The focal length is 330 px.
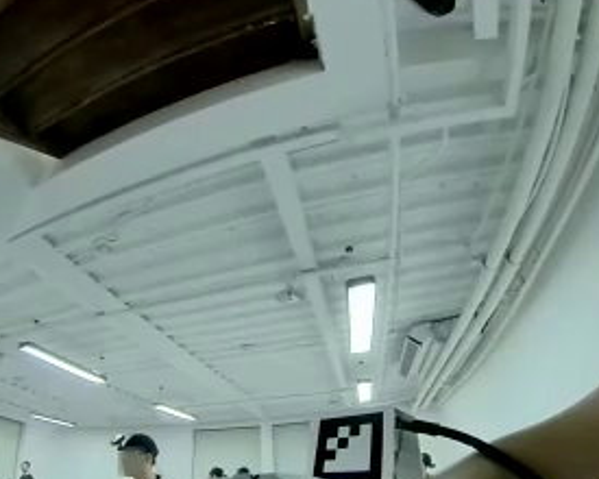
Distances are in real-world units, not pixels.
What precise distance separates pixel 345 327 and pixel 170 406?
2987 mm

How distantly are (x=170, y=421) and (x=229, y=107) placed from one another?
4681mm

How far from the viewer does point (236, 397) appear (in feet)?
13.602

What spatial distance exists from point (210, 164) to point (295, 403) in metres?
3.906

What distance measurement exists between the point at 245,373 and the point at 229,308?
163.6cm

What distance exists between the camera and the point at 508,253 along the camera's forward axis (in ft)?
6.622

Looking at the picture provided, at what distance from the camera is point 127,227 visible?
6.417ft

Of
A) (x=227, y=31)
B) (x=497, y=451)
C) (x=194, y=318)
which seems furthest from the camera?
(x=194, y=318)

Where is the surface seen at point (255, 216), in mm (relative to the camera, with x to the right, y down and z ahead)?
(-264, -144, 2036)

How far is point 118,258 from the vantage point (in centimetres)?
215.5

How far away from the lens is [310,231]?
2206 millimetres

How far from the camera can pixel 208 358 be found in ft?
11.683

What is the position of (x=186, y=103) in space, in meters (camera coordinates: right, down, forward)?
(-0.452, -0.584, 1.324)

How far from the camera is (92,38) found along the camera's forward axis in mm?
964

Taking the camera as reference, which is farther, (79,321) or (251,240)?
(79,321)

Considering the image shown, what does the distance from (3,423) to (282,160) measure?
609.8cm

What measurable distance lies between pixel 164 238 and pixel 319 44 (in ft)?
4.939

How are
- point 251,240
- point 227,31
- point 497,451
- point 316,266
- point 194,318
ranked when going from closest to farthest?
point 497,451 → point 227,31 → point 251,240 → point 316,266 → point 194,318

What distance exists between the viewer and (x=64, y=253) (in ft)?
6.670

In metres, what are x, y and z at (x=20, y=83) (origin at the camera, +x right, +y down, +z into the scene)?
(-1.033, -0.673, 1.000)

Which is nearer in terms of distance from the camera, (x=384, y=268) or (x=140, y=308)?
(x=384, y=268)

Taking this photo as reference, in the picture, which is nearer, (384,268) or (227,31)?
(227,31)

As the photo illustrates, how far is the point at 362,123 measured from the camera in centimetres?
135.3
